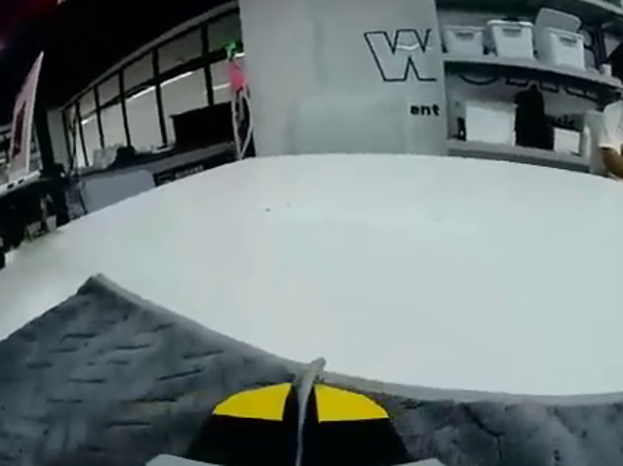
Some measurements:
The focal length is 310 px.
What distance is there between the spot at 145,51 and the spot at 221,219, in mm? 4825 mm
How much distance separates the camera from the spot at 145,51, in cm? 359 cm
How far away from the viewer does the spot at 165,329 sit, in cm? 17 cm
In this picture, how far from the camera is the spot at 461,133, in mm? 1867 mm
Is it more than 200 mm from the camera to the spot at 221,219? Yep
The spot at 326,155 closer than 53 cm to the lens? Nope
